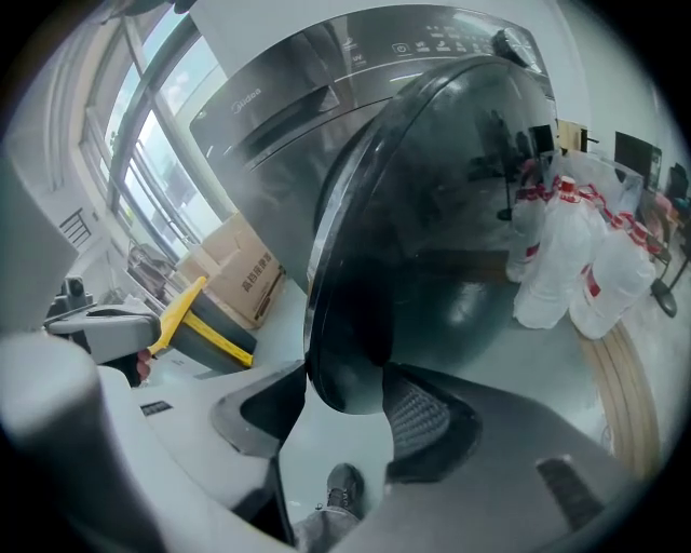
depth margin the spot at (x=225, y=251) over the spot at (x=286, y=257):
80 cm
the spot at (x=243, y=269) vs the spot at (x=275, y=252) nearer camera:
the spot at (x=275, y=252)
the spot at (x=225, y=251) → the spot at (x=275, y=252) length:
115 cm
deeper of the spot at (x=238, y=169) and the spot at (x=220, y=267):
the spot at (x=220, y=267)
measured depth of the spot at (x=267, y=295):
120 cm
measured distance the spot at (x=238, y=169) to the spot at (x=267, y=295):
116 cm
the spot at (x=286, y=257)–the spot at (x=220, y=267) distance:
96 cm
